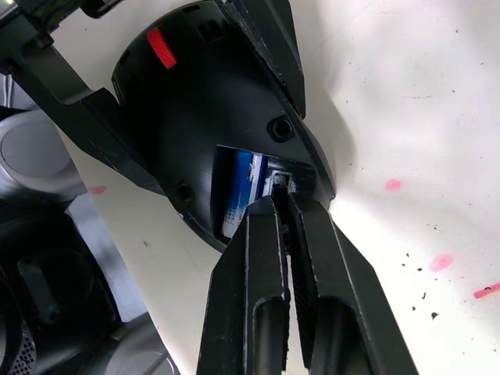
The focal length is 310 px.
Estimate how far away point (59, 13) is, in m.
0.101
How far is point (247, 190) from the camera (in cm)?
11.5
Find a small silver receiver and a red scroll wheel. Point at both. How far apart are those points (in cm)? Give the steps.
Small silver receiver: pixel (278, 183), depth ~ 11.2 cm
Red scroll wheel: pixel (162, 47), depth ~ 11.3 cm
Gap across the image ~ 6.7 cm
Depth gap = 11.3 - 11.2 = 0.1 cm
Straight-line distance = sqrt(gap across the image**2 + depth gap**2) = sqrt(6.7**2 + 0.1**2) = 6.7 cm
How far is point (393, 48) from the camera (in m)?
0.122
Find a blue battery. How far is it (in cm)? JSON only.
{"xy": [241, 191], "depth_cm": 11.6}
